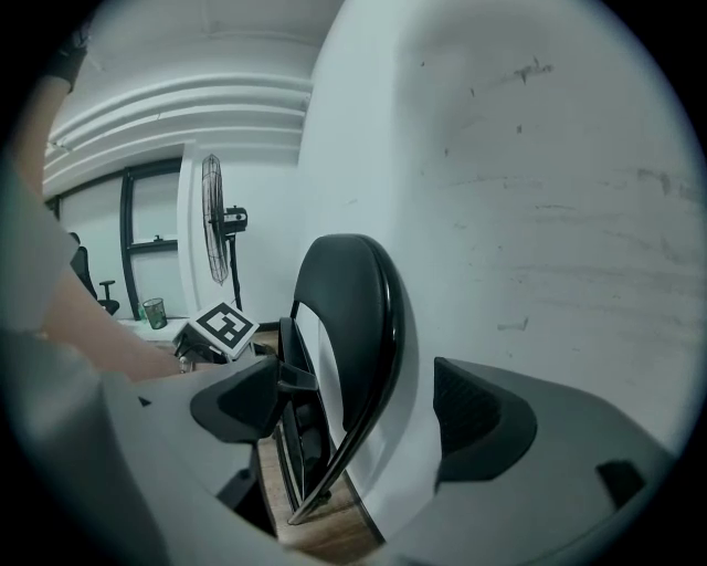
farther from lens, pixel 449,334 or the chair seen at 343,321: the chair seen at 343,321
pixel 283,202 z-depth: 1316 mm
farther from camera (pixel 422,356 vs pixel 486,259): pixel 422,356
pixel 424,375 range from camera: 146 mm
